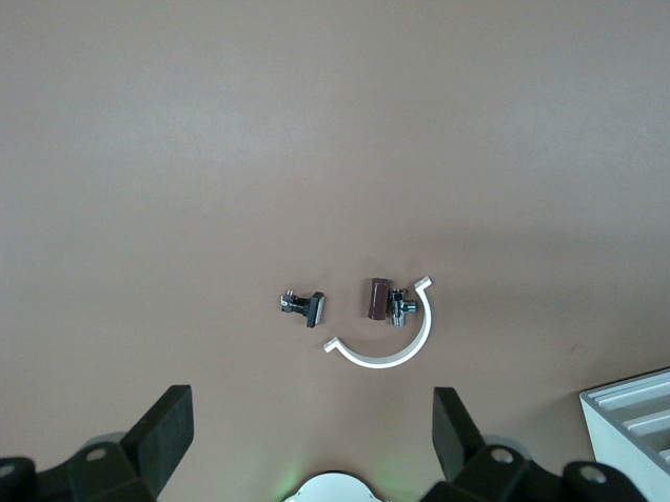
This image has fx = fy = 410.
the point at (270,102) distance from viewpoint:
60 cm.
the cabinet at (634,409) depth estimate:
63 cm.
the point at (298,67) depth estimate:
59 cm.
